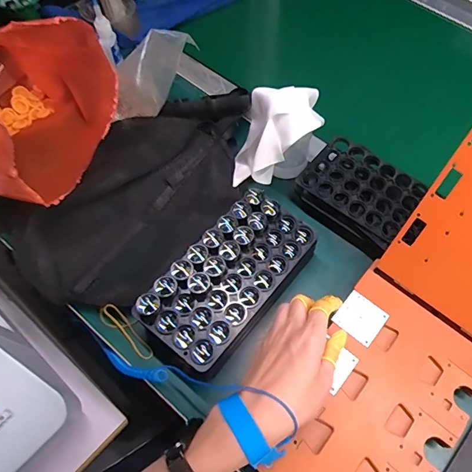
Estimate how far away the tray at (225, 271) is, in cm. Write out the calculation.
Endpoints: (280, 206), (159, 354)
Physical size ≈ 21.1 cm
Apparent size = √((280 − 159)² + (354 − 206)²) = 191 px
Focal length ≈ 400 px
Distance = focal length × physical size / apparent size = 400 × 21.1 / 191 = 44.2 cm
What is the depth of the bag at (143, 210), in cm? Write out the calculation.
Endpoints: (37, 290), (250, 98)
Physical size ≈ 37.6 cm
Apparent size = √((250 − 37)² + (290 − 98)²) = 287 px
Distance = focal length × physical size / apparent size = 400 × 37.6 / 287 = 52.4 cm
